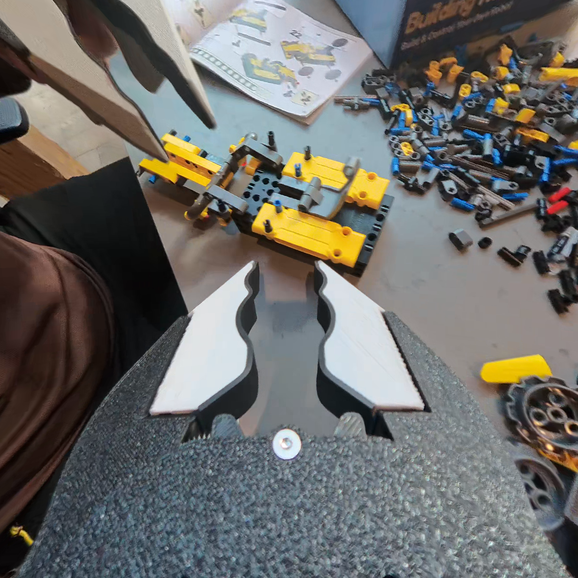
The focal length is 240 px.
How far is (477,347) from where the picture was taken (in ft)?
0.518

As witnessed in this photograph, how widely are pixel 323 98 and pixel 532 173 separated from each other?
0.617ft

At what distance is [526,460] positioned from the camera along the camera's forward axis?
0.414 ft

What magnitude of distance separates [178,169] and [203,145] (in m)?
0.049

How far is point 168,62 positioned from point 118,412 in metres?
0.180

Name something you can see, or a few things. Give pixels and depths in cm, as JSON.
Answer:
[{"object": "dark box", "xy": [469, 25], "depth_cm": 22.3}, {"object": "yellow wedge", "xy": [516, 369], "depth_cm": 14.6}, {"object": "open instruction booklet", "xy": [275, 56], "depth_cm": 25.7}]

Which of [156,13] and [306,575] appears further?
[156,13]

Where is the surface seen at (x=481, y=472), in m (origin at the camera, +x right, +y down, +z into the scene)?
(0.041, 0.039, 0.051)

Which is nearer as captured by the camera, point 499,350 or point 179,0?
point 499,350

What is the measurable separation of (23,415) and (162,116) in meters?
0.304

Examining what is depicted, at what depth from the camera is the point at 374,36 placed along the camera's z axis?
23.9cm

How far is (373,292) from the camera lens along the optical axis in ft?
0.576

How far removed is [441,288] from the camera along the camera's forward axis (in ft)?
0.564

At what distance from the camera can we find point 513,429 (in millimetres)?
142

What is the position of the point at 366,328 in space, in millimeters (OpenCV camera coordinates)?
(28, 14, 88)

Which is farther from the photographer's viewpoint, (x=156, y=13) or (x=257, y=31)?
(x=257, y=31)

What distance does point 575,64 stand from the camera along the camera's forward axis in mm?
213

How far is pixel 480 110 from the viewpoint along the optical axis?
0.213m
